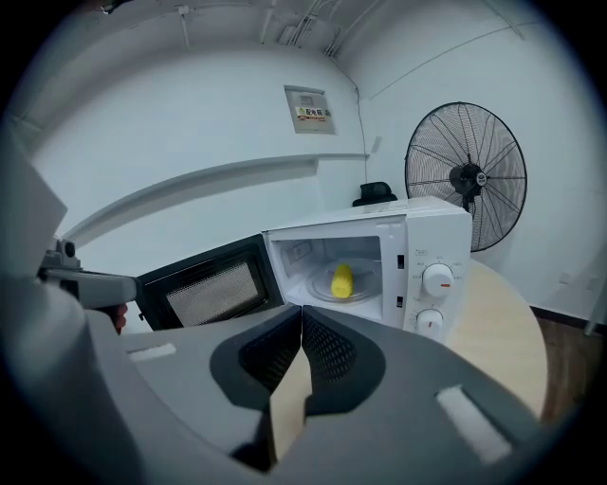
Input: Tell which is farther away: the spot at pixel (295, 230) or the spot at pixel (218, 152).
Output: spot at pixel (218, 152)
Input: Tell which is farther away: the spot at pixel (402, 198) or the corn at (340, 279).
Output: spot at pixel (402, 198)
Input: Tell which is farther away: the spot at pixel (206, 254) or the spot at pixel (427, 262).
Output: spot at pixel (206, 254)
Input: Tell which is farther away: the spot at pixel (267, 151) or the spot at pixel (273, 275).
Output: spot at pixel (267, 151)
Input: How far from the spot at pixel (295, 230) is the corn at (340, 279)? Measure in centimeters. Leave out the unit.
Output: 16.3
Input: Find the distance between the spot at pixel (206, 254) and the spot at pixel (427, 262). Measure in centimeters. Leave out the unit.
Output: 41.3
